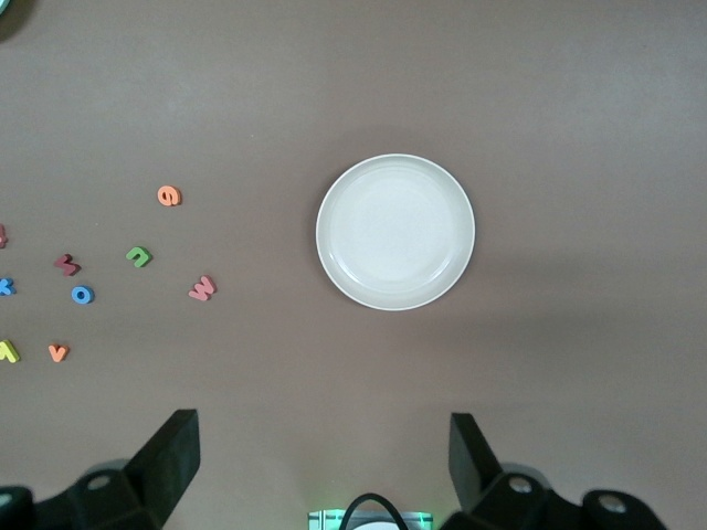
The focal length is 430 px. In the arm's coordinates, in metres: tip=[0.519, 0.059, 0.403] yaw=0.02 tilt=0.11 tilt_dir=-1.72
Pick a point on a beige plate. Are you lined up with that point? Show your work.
Beige plate: pixel (394, 232)
Going straight down, the gripper lands at: (350, 244)
Offset right in the image ≈ 0.058 m
Offset up in the image ≈ 0.014 m
Image right, in the arm's axes = (cos(yaw), sin(yaw)) = (cos(0.02), sin(0.02)) = (1.000, 0.020)
Image up, in the arm's axes = (-sin(yaw), cos(yaw)) = (-0.020, 1.000)
Move = offset right * image right + offset up * image up = 0.058 * (1.000, 0.020) + 0.014 * (-0.020, 1.000) = (0.058, 0.015) m
Goal = tip + move = (0.519, 0.059) + (0.058, 0.015) = (0.577, 0.074) m
Distance to move = sqrt(0.058^2 + 0.015^2) = 0.060 m
Lined up (within 0.02 m)? 0.060 >= 0.02, so no
